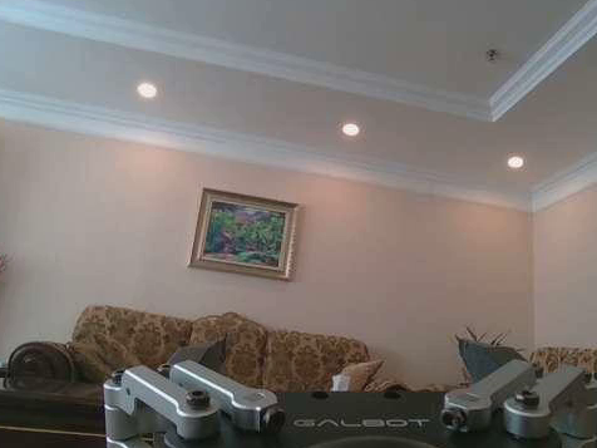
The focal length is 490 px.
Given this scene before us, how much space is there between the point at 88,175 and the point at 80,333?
1.260 metres

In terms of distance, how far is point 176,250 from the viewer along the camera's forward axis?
3.770m

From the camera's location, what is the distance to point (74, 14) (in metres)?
3.049

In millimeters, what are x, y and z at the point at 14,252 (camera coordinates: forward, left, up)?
(3572, 2032, -209)

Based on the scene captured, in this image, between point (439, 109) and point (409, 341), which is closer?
point (439, 109)

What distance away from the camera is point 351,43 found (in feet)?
9.847

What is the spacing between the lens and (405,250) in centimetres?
408.1

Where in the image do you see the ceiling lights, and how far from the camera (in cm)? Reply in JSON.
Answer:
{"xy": [351, 131], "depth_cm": 380.4}

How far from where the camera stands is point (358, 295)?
12.791 ft

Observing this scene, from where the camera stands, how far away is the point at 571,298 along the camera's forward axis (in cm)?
369.9

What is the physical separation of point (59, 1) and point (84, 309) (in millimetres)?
2012

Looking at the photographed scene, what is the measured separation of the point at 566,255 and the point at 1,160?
4.443 m

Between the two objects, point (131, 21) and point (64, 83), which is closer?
point (131, 21)

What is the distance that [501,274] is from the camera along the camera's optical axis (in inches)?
164.11

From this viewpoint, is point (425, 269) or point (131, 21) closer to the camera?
point (131, 21)

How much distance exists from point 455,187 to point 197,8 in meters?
2.630

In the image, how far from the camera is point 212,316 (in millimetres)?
3539

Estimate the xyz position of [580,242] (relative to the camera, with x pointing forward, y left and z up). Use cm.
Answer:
(371.8, -220.3, -14.7)
